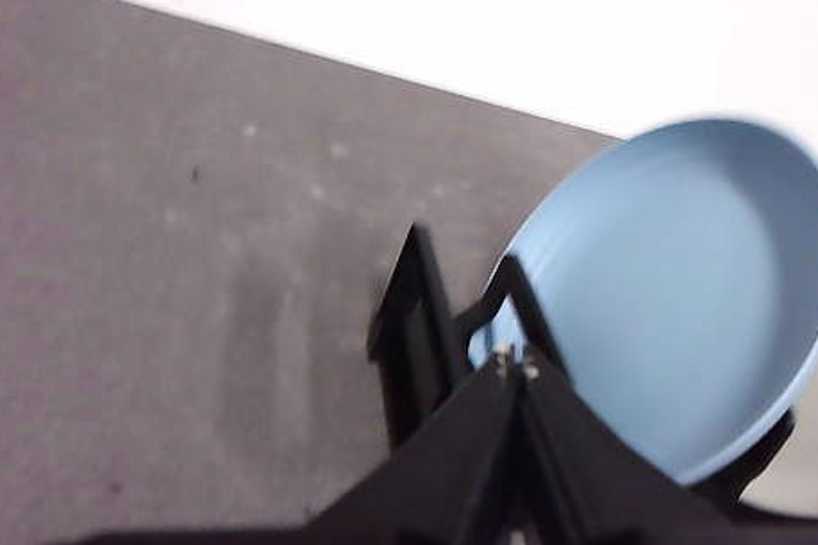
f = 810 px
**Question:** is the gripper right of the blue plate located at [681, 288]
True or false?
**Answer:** False

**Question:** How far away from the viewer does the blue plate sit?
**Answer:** 40.0 centimeters

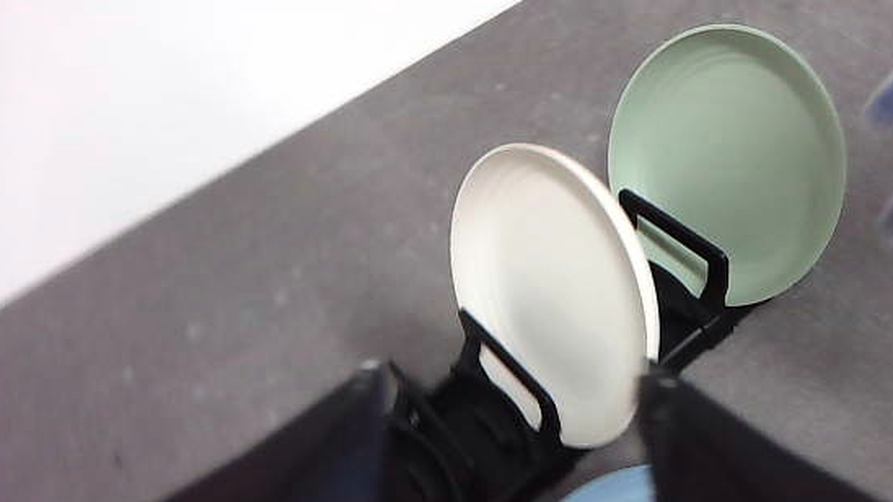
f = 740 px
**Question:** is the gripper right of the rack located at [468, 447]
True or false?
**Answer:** True

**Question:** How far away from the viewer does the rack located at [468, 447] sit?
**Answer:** 52.5 centimeters

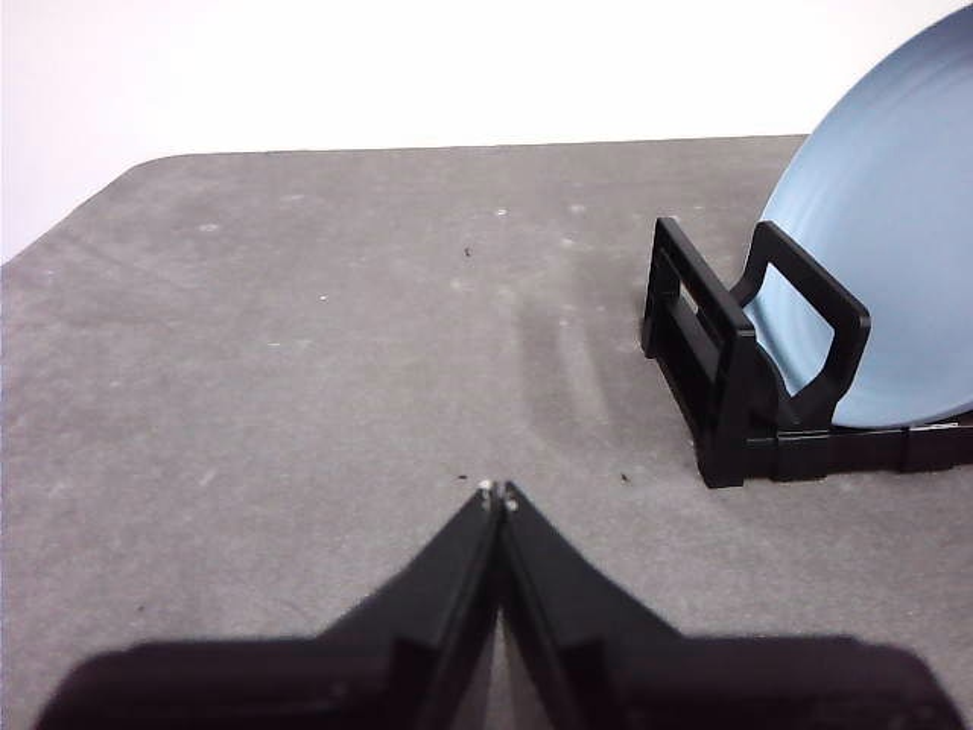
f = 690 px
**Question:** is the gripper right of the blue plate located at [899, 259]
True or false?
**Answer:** False

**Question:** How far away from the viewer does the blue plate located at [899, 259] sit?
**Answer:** 33.2 centimeters

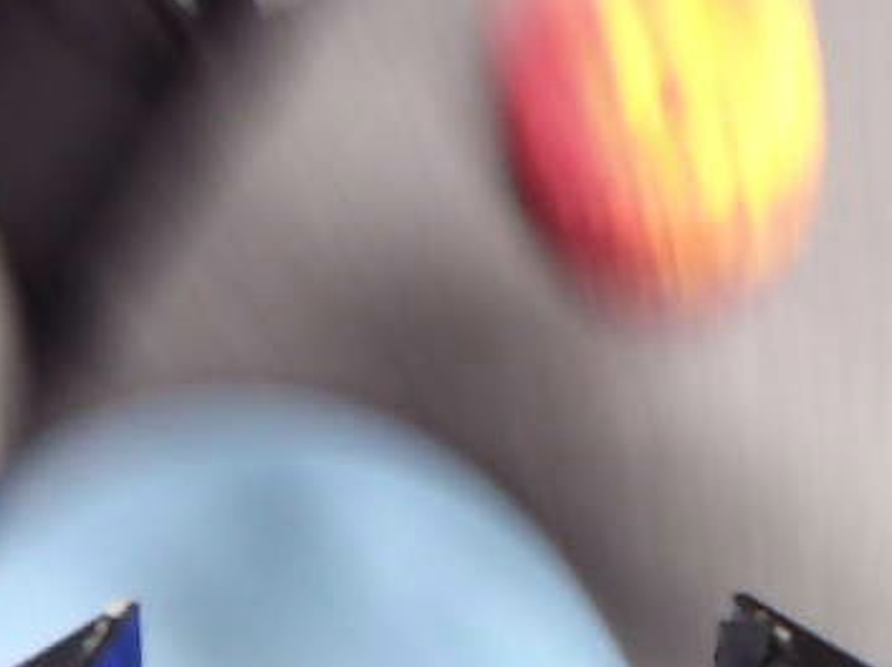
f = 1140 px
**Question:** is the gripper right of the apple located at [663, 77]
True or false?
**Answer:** False

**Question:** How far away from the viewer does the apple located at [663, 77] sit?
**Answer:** 23.2 centimeters

